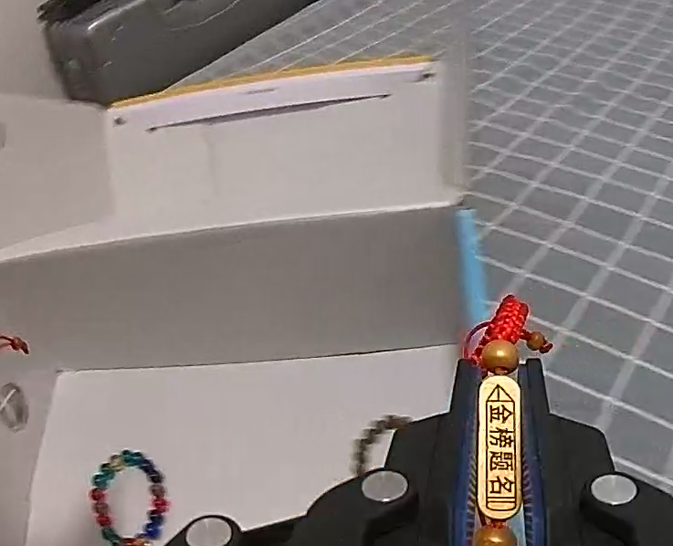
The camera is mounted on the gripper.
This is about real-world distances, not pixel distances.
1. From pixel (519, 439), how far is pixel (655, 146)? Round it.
roughly 50 cm
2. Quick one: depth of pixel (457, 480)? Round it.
roughly 8 cm
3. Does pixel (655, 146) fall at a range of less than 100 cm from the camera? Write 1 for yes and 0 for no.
1
